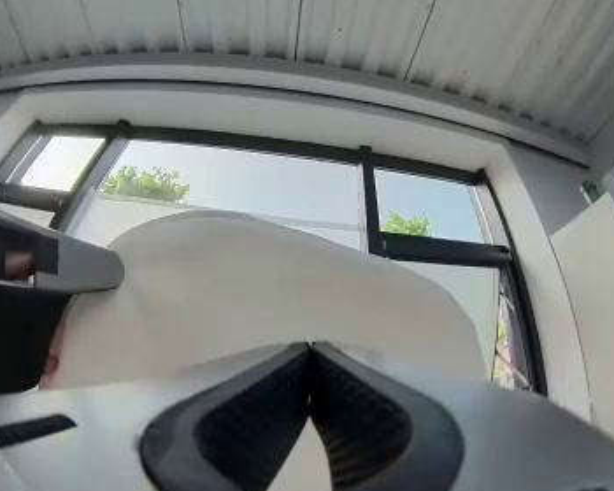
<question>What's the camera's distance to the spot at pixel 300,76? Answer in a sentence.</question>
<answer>From the lens, the spot at pixel 300,76 is about 1331 mm away.</answer>
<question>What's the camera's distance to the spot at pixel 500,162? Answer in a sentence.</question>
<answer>From the lens, the spot at pixel 500,162 is about 1495 mm away.</answer>
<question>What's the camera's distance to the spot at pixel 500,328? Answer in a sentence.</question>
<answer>From the lens, the spot at pixel 500,328 is about 1275 mm away.</answer>
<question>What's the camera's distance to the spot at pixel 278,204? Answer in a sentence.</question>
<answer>From the lens, the spot at pixel 278,204 is about 1447 mm away.</answer>
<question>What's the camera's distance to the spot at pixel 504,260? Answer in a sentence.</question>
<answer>From the lens, the spot at pixel 504,260 is about 1343 mm away.</answer>
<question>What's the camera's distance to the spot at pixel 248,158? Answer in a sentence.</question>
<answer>From the lens, the spot at pixel 248,158 is about 1587 mm away.</answer>
